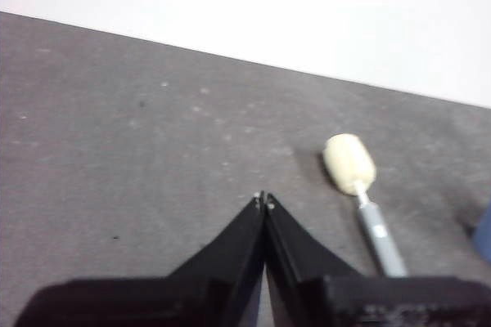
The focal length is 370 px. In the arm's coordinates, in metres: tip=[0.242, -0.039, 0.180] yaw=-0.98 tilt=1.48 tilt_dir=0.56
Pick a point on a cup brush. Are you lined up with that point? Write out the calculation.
Cup brush: pixel (359, 189)
Where the gripper would land if it went straight down: below the picture
Offset right in the picture ≈ 0.161 m
Offset up in the picture ≈ 0.263 m
Picture right, in the arm's axes = (cos(yaw), sin(yaw)) = (cos(-0.98), sin(-0.98)) = (0.557, -0.830)
Picture up, in the arm's axes = (-sin(yaw), cos(yaw)) = (0.830, 0.557)
Move = offset right × picture right + offset up × picture up = 0.161 × (0.557, -0.830) + 0.263 × (0.830, 0.557) = (0.308, 0.013) m
Goal = tip + move = (0.242, -0.039) + (0.308, 0.013) = (0.550, -0.026) m
Distance to move = √(0.308² + 0.013²) = 0.308 m
Lined up (within 0.02 m)? 0.308 ≥ 0.02, so no
